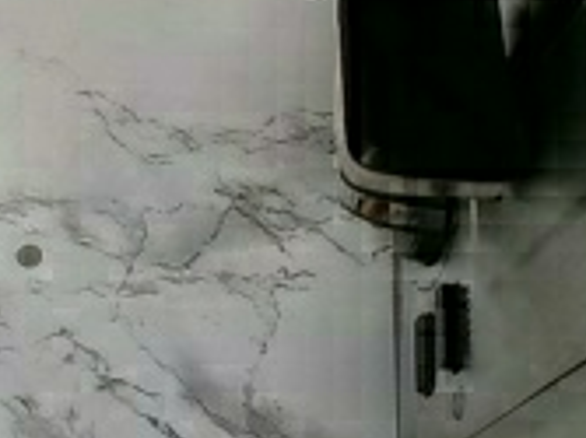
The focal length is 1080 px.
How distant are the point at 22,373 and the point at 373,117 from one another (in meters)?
0.115

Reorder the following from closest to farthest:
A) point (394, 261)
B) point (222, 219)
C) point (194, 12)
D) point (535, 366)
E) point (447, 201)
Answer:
point (535, 366), point (447, 201), point (394, 261), point (222, 219), point (194, 12)

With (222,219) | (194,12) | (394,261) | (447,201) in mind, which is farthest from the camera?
(194,12)

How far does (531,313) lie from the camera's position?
0.167 meters

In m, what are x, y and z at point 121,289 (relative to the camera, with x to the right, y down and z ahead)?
(-0.041, 0.017, 0.255)

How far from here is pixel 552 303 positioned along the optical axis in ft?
0.526

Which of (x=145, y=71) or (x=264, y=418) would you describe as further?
(x=145, y=71)

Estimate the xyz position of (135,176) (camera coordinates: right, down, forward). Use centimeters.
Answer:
(-3.9, -1.0, 26.8)

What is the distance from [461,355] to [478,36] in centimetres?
5.6

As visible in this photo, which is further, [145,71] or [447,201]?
[145,71]

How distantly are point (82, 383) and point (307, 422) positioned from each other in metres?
0.052

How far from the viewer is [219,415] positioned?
24.7cm

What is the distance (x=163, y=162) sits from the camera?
27.1 centimetres

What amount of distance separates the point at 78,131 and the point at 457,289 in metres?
0.116

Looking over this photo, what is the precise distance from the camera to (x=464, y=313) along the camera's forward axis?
19.4 centimetres

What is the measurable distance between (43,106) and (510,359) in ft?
0.481

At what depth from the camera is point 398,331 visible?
0.246 meters

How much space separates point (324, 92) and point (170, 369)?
8.7 centimetres

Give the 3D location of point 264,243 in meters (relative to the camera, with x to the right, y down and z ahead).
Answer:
(-0.007, 0.006, 0.267)

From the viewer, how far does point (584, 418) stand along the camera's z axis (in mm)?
153

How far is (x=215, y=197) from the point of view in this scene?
0.270 meters

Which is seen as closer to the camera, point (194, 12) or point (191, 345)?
point (191, 345)

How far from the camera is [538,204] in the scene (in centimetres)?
16.8
